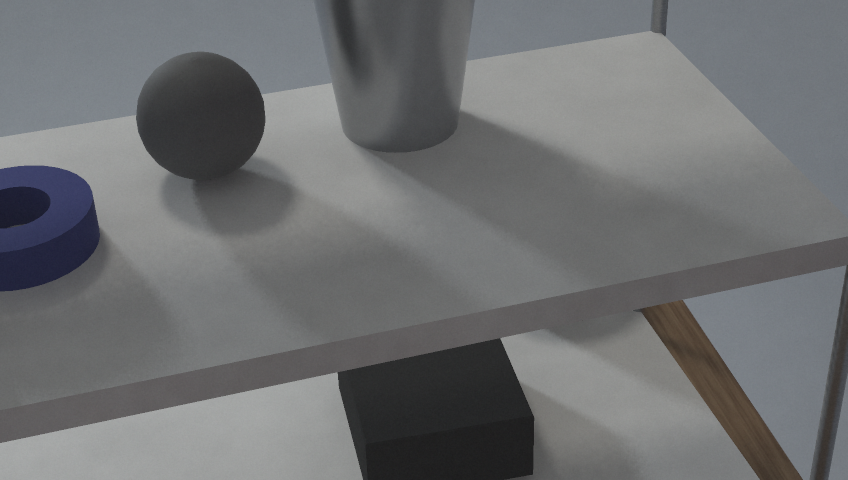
What's the distance from my viewpoint to the box at (440, 416), in centimeters? No need to be exact. Answer in a sentence.
Seen from the camera, the box at (440, 416) lies at a depth of 71 cm.

Guess how far the ball at (200, 115) is from the lens. [centimeters] No need to be exact. Answer in a sentence.
The image puts the ball at (200, 115) at a depth of 60 cm.

Between the ball at (200, 115) and the box at (440, 416), how far is it, in centimeters? No need to be exact. Answer in a sentence.
From the box at (440, 416) to the ball at (200, 115) it is 21 cm.

How far into the scene is the spot at (79, 105), counting from the camera, in centimeters? No need to be exact. Answer in a sentence.
In this image, the depth of the spot at (79, 105) is roughly 248 cm.

Tell me the distance from the viewpoint to the spot at (630, 133). [centimeters] No need to be exact. Answer in a sentence.
The estimated depth of the spot at (630, 133) from the camera is 66 cm.

